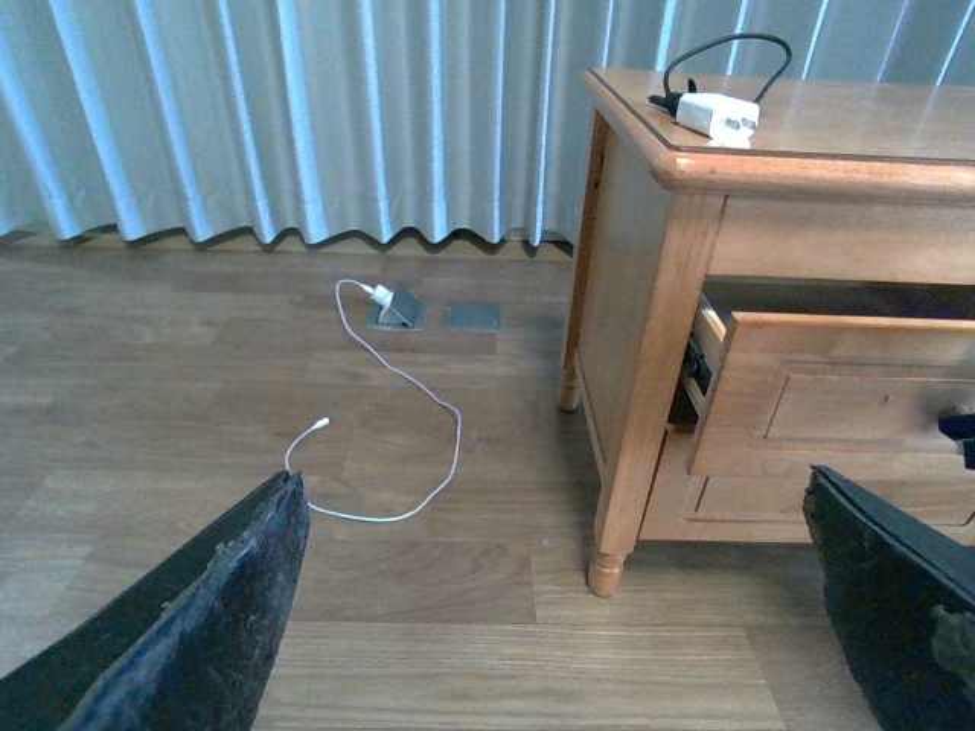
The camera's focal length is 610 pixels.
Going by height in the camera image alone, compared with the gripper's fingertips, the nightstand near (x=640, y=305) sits higher.
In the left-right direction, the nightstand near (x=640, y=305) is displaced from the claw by 120mm right.
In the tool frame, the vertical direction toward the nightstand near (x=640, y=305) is down.
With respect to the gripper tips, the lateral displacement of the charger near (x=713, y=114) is 150mm right.
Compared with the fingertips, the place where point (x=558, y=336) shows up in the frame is higher.
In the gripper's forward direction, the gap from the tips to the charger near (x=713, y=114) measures 377mm.
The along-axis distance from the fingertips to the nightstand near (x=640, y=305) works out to 391mm.
